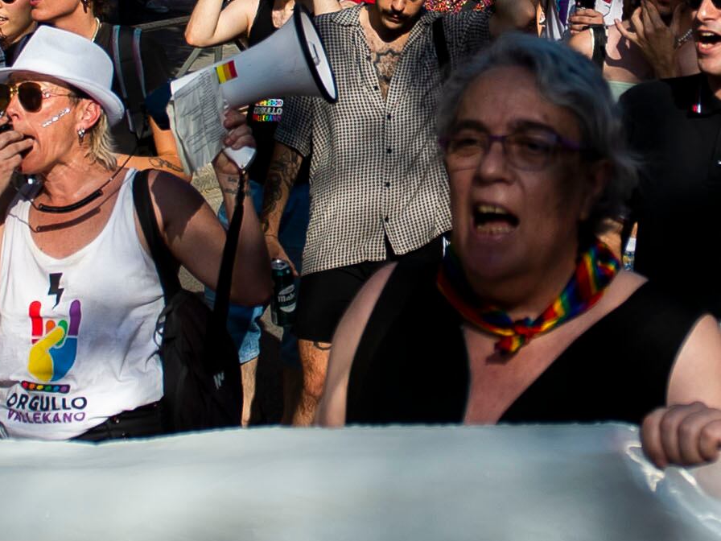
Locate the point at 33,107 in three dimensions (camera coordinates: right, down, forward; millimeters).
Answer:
(-779, -389, 4184)

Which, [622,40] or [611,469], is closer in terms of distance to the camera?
[611,469]

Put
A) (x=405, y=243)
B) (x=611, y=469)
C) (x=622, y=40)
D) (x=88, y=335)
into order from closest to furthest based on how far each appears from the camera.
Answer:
(x=611, y=469) < (x=88, y=335) < (x=405, y=243) < (x=622, y=40)

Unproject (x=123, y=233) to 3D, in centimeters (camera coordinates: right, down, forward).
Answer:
(-56, -9, 413)

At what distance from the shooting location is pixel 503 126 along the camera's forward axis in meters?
2.96

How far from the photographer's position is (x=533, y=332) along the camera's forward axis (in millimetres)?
2887

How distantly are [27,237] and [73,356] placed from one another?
33 cm

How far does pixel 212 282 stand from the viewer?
4.13m

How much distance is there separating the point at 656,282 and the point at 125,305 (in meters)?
1.23

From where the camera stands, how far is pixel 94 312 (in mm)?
4068

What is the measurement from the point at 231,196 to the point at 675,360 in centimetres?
360

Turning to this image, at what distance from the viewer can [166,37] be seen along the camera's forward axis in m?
14.2

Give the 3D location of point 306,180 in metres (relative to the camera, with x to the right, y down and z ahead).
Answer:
(-0.18, -0.30, 5.81)

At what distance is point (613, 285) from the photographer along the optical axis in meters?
2.93

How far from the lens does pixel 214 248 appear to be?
414 cm

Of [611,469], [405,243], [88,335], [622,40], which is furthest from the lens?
[622,40]

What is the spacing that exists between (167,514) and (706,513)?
85 cm

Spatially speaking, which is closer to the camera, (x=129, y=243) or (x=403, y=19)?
(x=129, y=243)

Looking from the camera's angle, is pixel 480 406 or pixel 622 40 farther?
pixel 622 40

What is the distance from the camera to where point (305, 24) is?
4.15m

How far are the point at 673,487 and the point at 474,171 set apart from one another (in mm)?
657

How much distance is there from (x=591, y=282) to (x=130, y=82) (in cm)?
298

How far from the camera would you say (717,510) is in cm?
260
